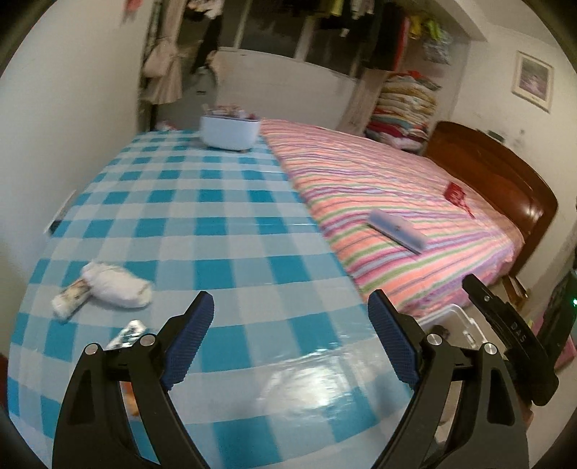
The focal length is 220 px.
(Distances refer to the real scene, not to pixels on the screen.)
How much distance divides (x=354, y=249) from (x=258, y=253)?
0.649 ft

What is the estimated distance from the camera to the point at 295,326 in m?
0.260

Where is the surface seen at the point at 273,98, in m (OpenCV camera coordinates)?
(-0.199, -1.658, 2.284)

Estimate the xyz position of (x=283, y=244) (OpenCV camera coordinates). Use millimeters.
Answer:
(-11, 12, 381)

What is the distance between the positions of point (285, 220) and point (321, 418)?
350 mm

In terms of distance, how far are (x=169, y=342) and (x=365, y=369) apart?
9.44 inches

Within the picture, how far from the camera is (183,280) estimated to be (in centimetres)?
27.3

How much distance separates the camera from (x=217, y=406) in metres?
0.162

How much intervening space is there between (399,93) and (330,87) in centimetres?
88.2

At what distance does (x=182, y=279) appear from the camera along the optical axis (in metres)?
0.274

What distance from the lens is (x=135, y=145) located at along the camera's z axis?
613 millimetres

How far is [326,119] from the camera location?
8.688 feet

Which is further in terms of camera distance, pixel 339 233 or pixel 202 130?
pixel 202 130

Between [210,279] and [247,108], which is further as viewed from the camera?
[247,108]

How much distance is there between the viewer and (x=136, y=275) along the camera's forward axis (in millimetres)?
254

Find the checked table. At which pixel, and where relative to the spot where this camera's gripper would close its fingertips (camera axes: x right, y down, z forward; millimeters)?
(231, 224), offset (-105, -58, 260)

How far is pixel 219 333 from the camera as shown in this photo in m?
0.229

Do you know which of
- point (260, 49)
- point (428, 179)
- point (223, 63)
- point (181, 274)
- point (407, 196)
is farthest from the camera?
point (260, 49)

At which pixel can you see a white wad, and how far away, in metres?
(117, 285), 0.198 metres
